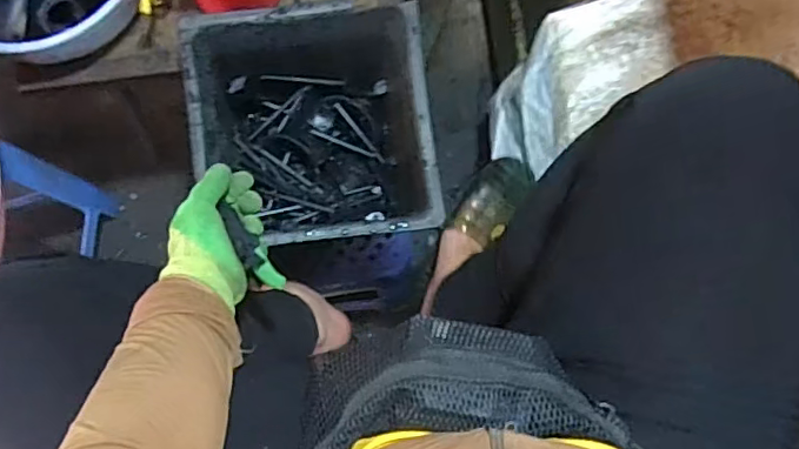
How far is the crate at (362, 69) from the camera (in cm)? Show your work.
Edge pixels: (186, 123), (431, 123)
True size ~ 26.8 cm
Apparent size = 431 - 186 = 245 px
Focal length ~ 650 px
Distance = focal length * true size / apparent size = 650 * 26.8 / 245 = 71.1 cm
